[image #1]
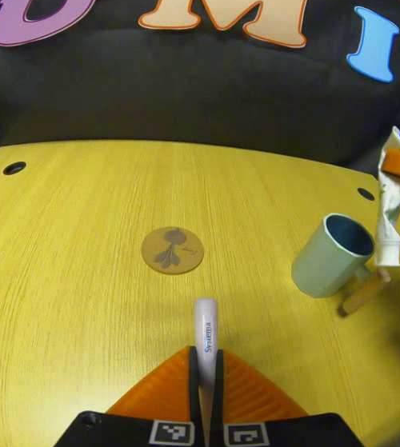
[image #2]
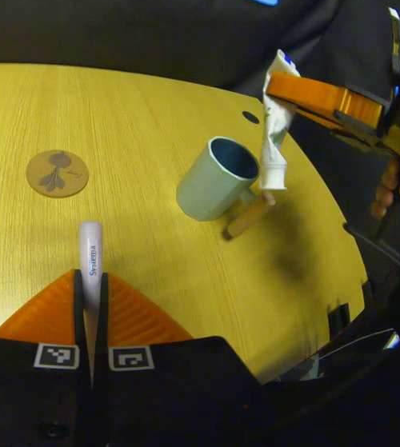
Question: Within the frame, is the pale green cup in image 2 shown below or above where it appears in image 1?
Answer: Above

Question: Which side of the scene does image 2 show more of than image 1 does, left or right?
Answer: Right

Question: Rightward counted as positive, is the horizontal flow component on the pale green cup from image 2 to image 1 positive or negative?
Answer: Positive

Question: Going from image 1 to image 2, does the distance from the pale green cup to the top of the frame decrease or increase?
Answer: Decrease

